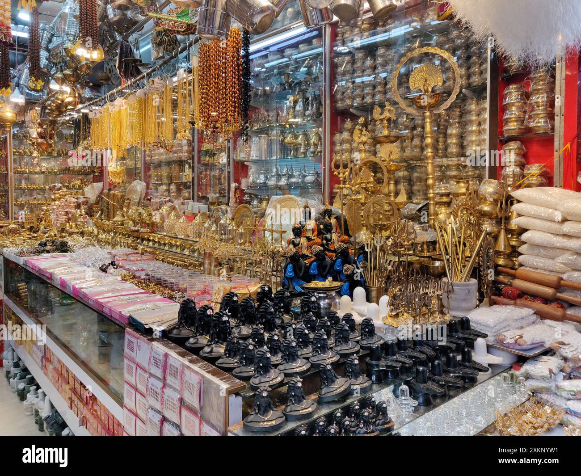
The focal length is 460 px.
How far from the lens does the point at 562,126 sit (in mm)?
2418

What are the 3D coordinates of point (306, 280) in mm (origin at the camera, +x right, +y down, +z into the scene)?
(77, 203, 2158)

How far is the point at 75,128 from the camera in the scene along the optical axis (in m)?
6.64

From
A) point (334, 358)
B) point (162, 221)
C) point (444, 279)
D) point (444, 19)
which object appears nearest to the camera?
point (334, 358)

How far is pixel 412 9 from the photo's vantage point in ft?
10.3

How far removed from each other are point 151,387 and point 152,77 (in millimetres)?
4345

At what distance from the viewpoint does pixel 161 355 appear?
1436 mm

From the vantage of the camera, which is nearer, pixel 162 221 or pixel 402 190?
pixel 402 190

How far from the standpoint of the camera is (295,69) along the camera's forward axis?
12.9ft

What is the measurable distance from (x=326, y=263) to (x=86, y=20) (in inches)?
113

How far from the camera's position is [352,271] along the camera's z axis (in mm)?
2219

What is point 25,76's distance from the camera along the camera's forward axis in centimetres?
627

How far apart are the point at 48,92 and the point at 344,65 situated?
15.1ft

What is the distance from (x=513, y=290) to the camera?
208 cm

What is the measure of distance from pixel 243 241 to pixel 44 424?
1.62 m

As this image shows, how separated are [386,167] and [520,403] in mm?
1777

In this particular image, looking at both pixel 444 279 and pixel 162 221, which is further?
pixel 162 221

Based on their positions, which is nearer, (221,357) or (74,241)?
(221,357)

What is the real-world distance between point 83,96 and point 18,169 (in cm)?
192

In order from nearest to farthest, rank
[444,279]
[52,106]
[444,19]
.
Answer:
[444,279], [444,19], [52,106]

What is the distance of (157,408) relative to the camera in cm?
143

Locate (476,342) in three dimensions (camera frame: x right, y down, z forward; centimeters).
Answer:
(68, 38, 166)

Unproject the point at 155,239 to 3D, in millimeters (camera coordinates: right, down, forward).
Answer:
(-1059, 11, 3566)
